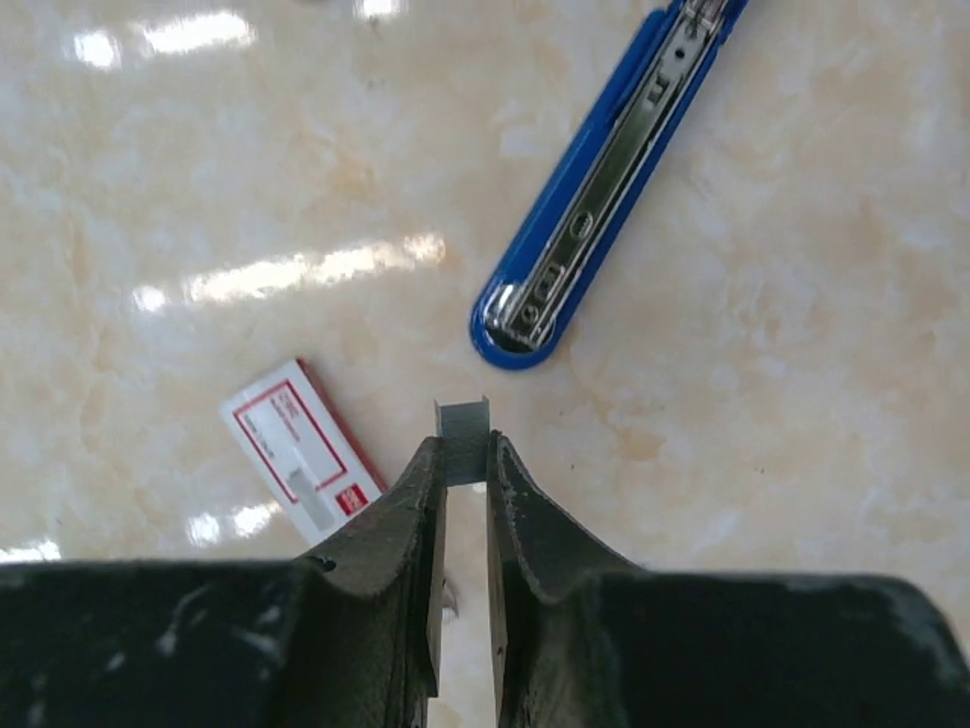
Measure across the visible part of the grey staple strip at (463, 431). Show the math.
Actual size ≈ 2.0 cm
Endpoints: (462, 403), (467, 482)
Size in the image = √((467 − 462)² + (482 − 403)²) = 79 px
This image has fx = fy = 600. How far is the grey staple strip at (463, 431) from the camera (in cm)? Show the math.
Depth = focal length × actual size / size in the image = 600 × 2.0 / 79 = 15.2 cm
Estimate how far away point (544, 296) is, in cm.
21.7
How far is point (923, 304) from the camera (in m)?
0.253
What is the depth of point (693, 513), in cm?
25.7
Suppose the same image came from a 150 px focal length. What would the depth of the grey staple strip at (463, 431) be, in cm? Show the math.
Depth = focal length × actual size / size in the image = 150 × 2.0 / 79 = 3.8 cm
